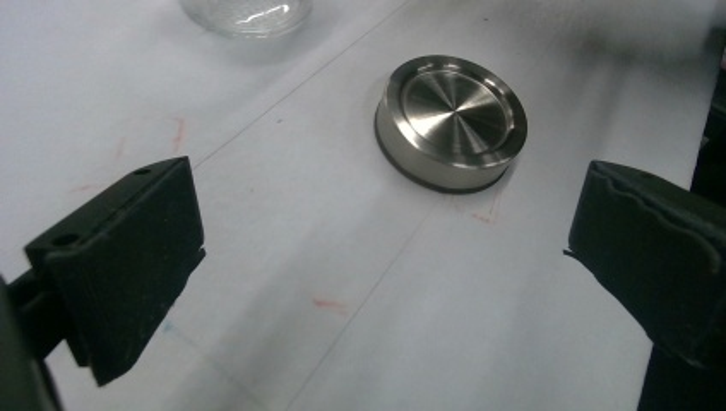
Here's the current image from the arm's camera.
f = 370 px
Input: From the viewpoint of this shot, is point 81,76 under 90mm away? Reply YES or NO.
Output: NO.
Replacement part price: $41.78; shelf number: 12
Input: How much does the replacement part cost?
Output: $41.78
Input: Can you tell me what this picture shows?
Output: A round, shiny metal object sits on a white surface between two dark gripper fingers, with part of a clear object at the top edge.
Input: Determine whether point 458,43 is positioned farther from the camera than point 173,269. Reply YES or NO.
Output: YES.
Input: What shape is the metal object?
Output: Round, like a short disc
Input: Order point 423,327 and the lid near 449,120 by distance to the camera: which is closest?
Output: Point 423,327.
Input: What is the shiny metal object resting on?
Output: A white surface
Input: Estimate how far from the lens point 680,26 is.
Output: Approx. 292mm.
